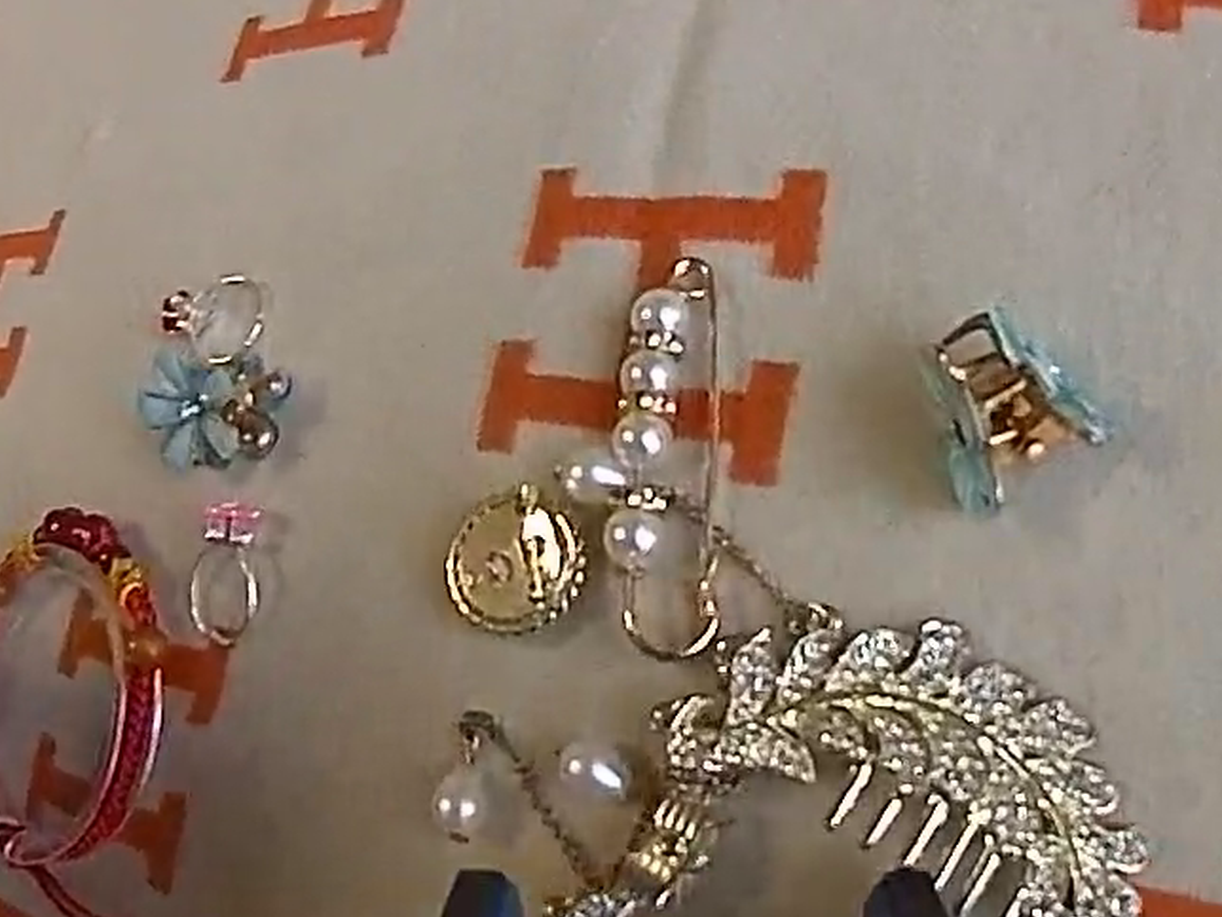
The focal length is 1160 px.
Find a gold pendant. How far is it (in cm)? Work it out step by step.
Position in the image: (511, 564)
Edge pixels: (489, 497), (540, 630)
Apparent size = sqrt((540 - 489)**2 + (630 - 497)**2) = 142 px
Actual size ~ 2.0 cm
Distance from the camera = focal length * actual size / apparent size = 1160 * 2.0 / 142 = 16.3 cm
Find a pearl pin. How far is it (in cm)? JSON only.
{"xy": [648, 431], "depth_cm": 15.0}
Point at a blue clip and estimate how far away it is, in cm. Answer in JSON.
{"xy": [1000, 414], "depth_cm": 12.4}
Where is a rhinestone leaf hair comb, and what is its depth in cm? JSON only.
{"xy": [877, 790], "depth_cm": 13.1}
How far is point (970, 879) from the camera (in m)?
0.126
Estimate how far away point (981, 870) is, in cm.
12.5
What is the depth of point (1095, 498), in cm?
12.9
